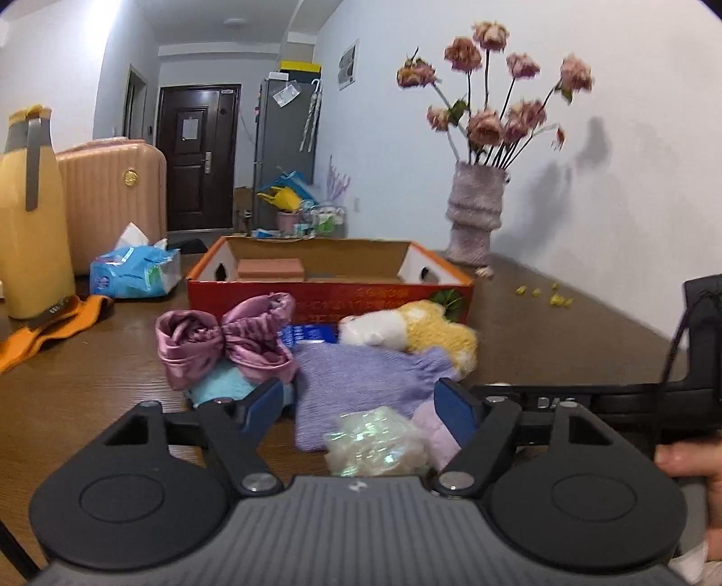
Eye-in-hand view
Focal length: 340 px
### What distance separates the open red cardboard box at [330, 289] from the brown block at [270, 269]? A rough figure will do.
roughly 181 millimetres

### What's the distance between the spot at pixel [113, 231] and the spot at pixel [600, 516]? A rough figure will do.
roughly 648 millimetres

### How far away does the spot at pixel [135, 350] sit from the point where this was shot? A rough figure will do.
roughly 304 millimetres

### Of the spot at pixel [536, 308] and the open red cardboard box at [330, 289], which sits deeper in the scene?
the spot at pixel [536, 308]

### What's the camera depth reading for the spot at pixel [600, 516]? A rough figure will do.
roughly 39 millimetres

